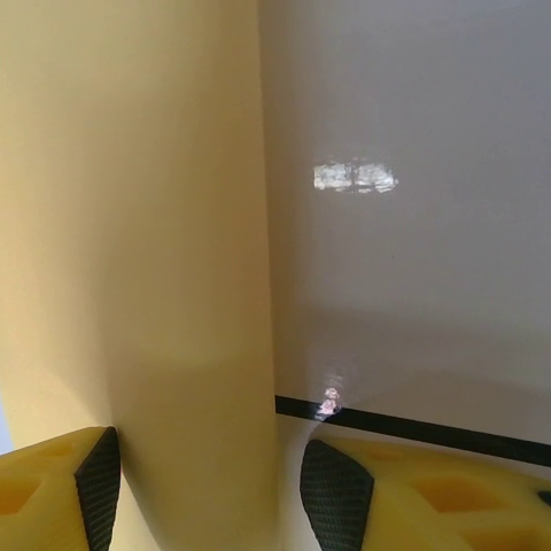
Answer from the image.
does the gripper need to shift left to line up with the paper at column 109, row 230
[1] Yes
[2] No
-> 1
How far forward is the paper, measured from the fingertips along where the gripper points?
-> 0.6cm
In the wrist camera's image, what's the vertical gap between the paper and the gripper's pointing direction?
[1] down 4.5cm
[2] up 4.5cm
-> 2
